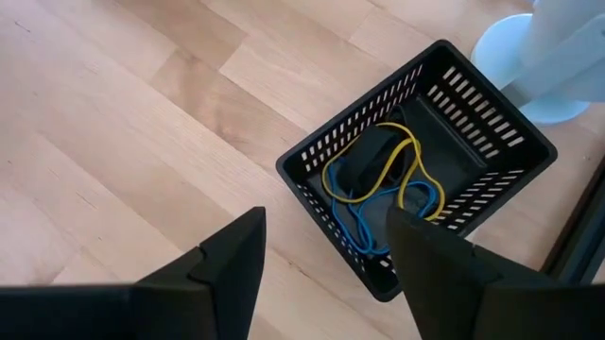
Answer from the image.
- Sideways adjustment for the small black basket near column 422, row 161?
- 0.089 m right.
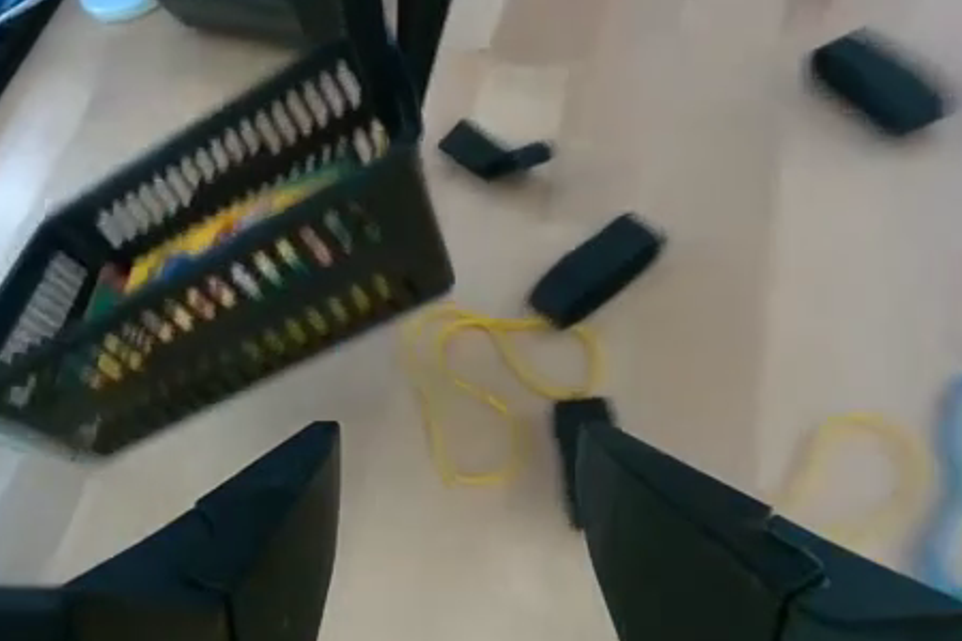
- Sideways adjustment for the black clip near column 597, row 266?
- 0.072 m right.
